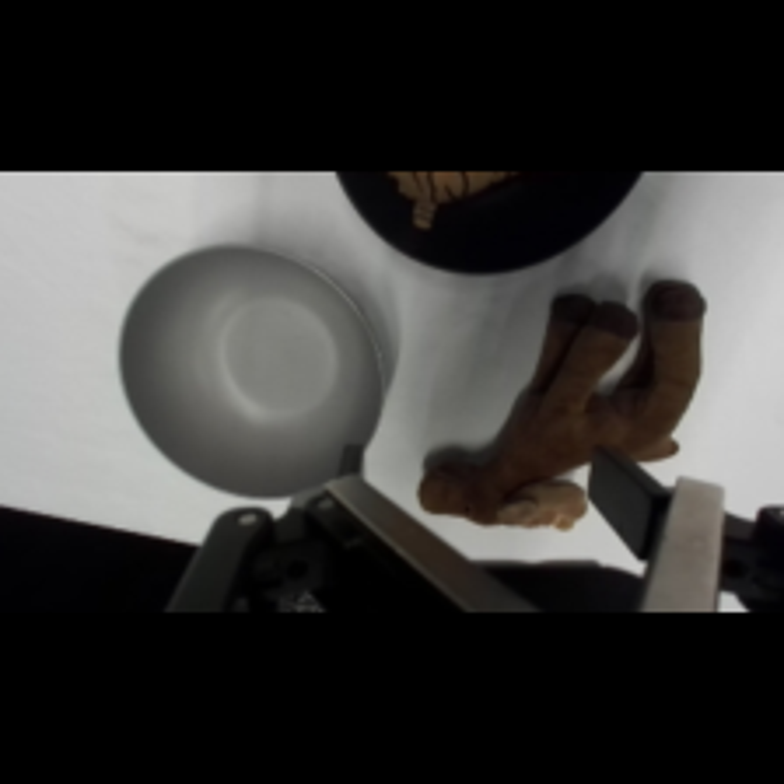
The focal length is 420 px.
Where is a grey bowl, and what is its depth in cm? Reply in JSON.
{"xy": [253, 372], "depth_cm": 33.1}
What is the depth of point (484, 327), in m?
0.31
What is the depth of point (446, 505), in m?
0.32
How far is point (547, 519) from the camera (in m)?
0.28
